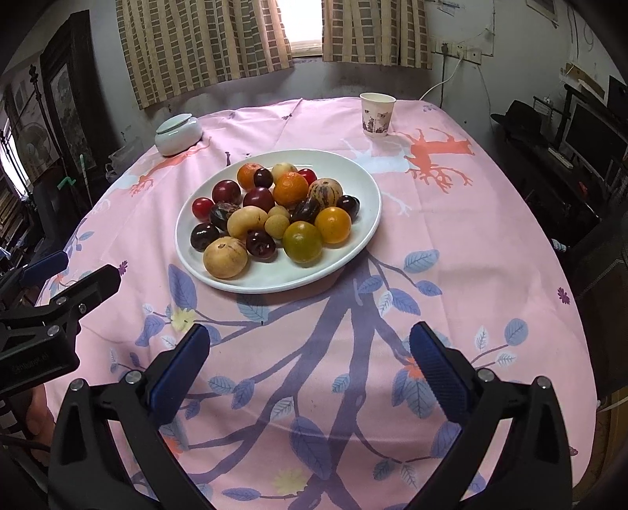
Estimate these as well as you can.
3D dist the spot at pixel 228,158 to the white plate @ 365,184 (m):
0.284
farther from camera (the fruits @ 274,212 vs the spot at pixel 228,158):
spot at pixel 228,158
lens-to-white plate @ 365,184 distance (m):
0.290
farther one between the spot at pixel 391,289 and the spot at pixel 302,56:
spot at pixel 302,56
farther object (the spot at pixel 294,208 | the spot at pixel 417,137):
spot at pixel 417,137
